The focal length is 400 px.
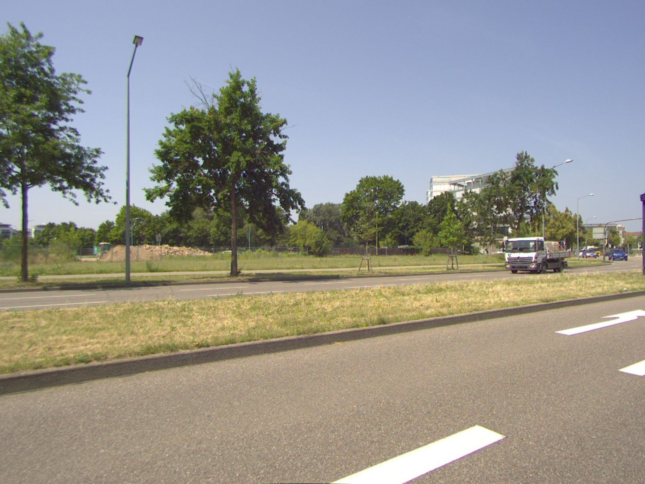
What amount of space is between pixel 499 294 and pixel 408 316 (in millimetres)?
4066

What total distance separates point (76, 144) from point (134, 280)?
6.11 metres

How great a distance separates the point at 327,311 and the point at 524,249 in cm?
2657

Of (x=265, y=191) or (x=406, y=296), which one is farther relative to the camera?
(x=265, y=191)

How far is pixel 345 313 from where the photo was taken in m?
7.16

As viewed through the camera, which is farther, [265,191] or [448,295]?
[265,191]

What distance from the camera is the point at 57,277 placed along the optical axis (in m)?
18.5

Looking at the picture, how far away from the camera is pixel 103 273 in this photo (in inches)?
819

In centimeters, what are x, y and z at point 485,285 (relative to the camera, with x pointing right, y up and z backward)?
(493, -129, -1232)

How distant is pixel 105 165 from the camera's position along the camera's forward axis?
17193mm

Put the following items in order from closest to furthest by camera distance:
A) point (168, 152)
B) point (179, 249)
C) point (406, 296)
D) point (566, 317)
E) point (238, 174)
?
point (566, 317) < point (406, 296) < point (168, 152) < point (238, 174) < point (179, 249)

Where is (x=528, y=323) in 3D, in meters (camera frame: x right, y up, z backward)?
(4.01, -1.52, -7.92)

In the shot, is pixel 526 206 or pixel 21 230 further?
pixel 526 206

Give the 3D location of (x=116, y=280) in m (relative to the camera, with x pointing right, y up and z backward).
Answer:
(-9.00, -1.62, -16.91)

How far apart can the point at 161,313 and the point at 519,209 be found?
38.7 m

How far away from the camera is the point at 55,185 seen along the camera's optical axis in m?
16.7

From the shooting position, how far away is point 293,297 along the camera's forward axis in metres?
8.91

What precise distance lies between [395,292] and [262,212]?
14811 millimetres

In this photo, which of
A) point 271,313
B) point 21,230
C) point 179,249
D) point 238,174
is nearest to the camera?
point 271,313

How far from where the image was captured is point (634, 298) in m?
12.0

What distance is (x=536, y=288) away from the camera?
12.1 m

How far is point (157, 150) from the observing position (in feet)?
64.7

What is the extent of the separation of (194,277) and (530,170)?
34638 millimetres
